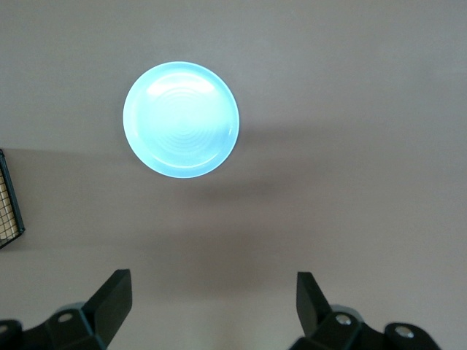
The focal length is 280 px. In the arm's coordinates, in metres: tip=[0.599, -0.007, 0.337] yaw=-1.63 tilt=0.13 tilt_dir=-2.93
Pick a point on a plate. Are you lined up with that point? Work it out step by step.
Plate: at (182, 120)
Spot straight below the gripper: (220, 164)
Gap right in the image ≈ -0.062 m
Gap up in the image ≈ 0.076 m
Image right, in the arm's axes = (cos(yaw), sin(yaw)) = (cos(-1.63), sin(-1.63)) = (-0.059, -0.998)
Image up, in the arm's axes = (-sin(yaw), cos(yaw)) = (0.998, -0.059)
Move = gap right × image right + gap up × image up = -0.062 × (-0.059, -0.998) + 0.076 × (0.998, -0.059) = (0.080, 0.057) m
Goal = tip + move = (0.599, -0.007) + (0.080, 0.057) = (0.679, 0.050) m
Distance to move = √(0.080² + 0.057²) = 0.098 m
Lined up (within 0.02 m)? 0.098 ≥ 0.02, so no
